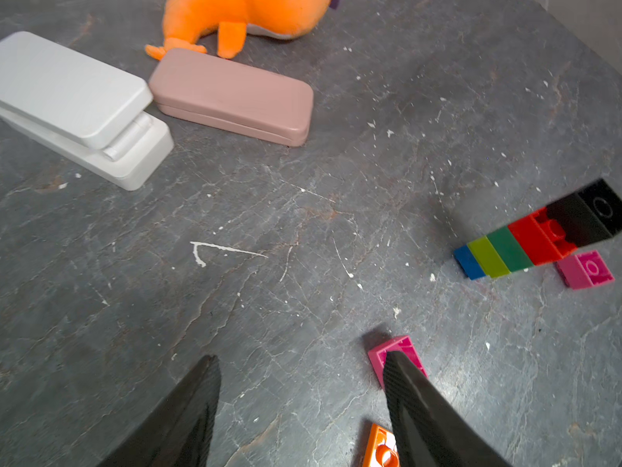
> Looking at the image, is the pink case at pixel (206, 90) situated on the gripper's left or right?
left
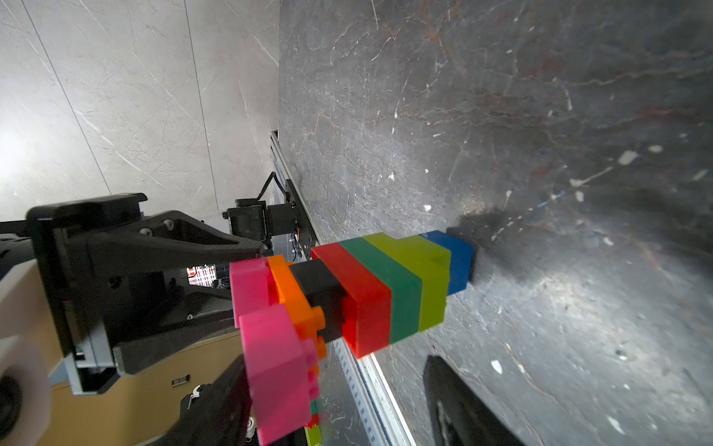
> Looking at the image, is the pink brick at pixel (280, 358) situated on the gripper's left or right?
left
